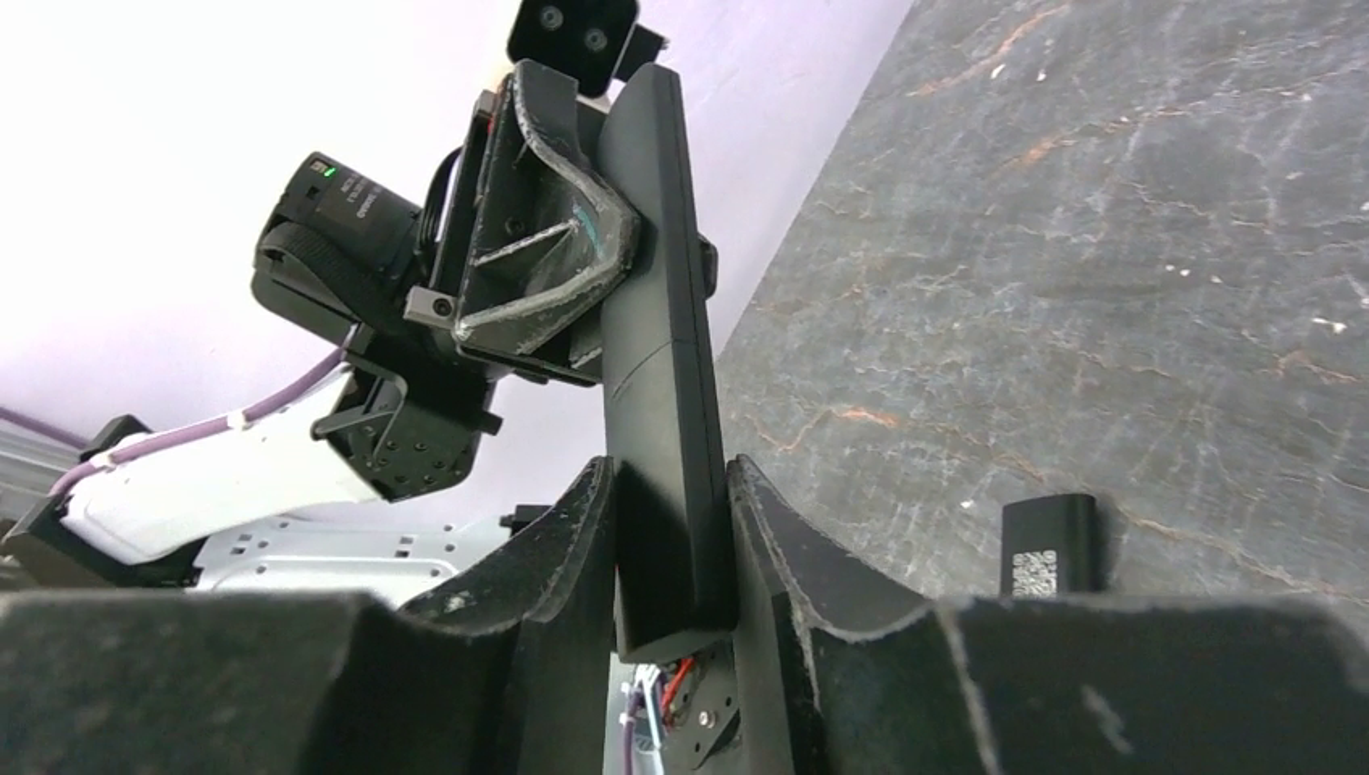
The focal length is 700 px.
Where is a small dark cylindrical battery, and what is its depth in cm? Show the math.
Position in the image: (1053, 525)
Edges: (1003, 545), (1101, 545)
Size in pixels = 1101 − 1003 = 98 px
Physical size ≈ 3.5 cm
Distance from the camera = focal length × physical size / size in pixels = 700 × 3.5 / 98 = 25.0 cm
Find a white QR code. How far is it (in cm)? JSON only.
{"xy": [1034, 564], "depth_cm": 26.8}
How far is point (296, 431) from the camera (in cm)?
34.8
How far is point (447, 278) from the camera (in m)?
0.228
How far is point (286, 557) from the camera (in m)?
0.431
